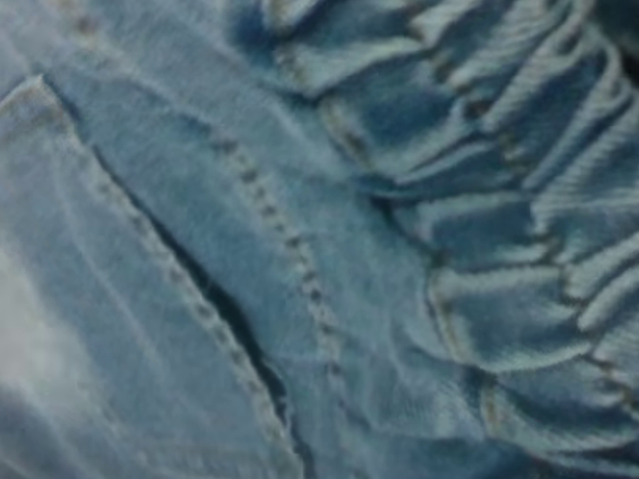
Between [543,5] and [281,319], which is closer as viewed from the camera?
[543,5]

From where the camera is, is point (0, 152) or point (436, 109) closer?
point (436, 109)

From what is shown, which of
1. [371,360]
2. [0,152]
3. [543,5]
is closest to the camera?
[543,5]

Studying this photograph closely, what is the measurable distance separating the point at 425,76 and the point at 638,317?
0.046m

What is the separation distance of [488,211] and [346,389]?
0.070m

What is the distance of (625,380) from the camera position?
0.135 metres

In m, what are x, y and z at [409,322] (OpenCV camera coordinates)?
(0.016, 0.015, 0.169)

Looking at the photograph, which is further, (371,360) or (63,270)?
(63,270)

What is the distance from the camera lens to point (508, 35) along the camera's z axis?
131 millimetres

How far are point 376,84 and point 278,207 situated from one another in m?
0.052

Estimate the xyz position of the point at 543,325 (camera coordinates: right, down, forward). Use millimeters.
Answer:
(34, 13, 143)

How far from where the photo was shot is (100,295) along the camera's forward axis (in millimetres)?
269

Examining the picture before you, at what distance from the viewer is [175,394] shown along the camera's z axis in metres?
0.268

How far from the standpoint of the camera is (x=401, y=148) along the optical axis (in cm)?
14.8

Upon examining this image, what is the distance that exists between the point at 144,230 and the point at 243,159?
0.178ft

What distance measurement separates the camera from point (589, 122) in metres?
0.132

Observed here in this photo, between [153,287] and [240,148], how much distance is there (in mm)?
72

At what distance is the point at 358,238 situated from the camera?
174 mm

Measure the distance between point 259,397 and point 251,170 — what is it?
0.227 feet

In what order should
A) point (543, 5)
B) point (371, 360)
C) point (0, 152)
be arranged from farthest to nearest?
point (0, 152)
point (371, 360)
point (543, 5)

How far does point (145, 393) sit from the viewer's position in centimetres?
28.2

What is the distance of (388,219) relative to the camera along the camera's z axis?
0.164m

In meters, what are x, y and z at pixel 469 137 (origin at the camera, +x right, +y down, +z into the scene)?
(0.022, -0.015, 0.140)
